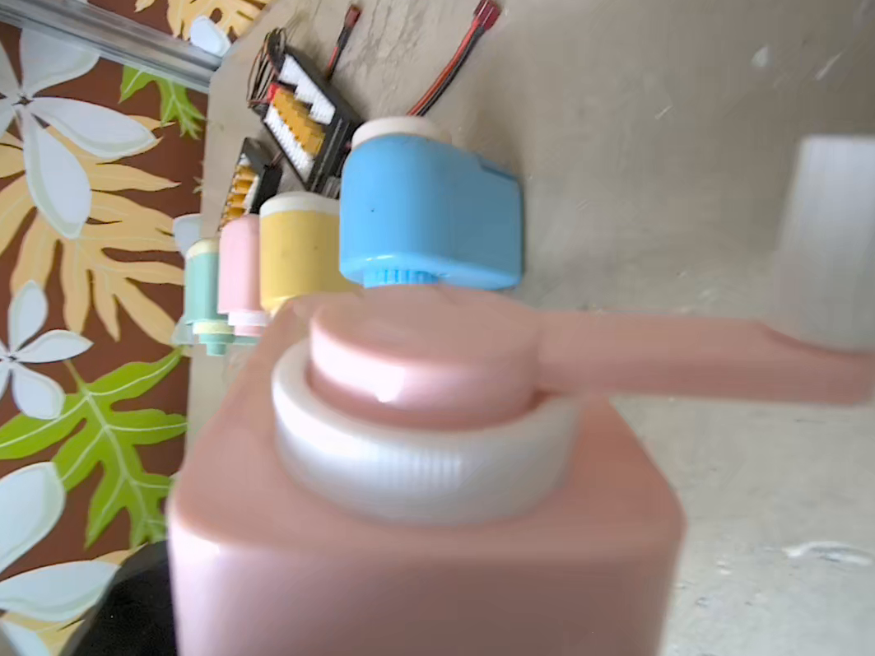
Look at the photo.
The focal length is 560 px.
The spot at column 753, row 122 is 0 cm above the table.
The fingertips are 15 cm off the table.
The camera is 22 cm above the table.
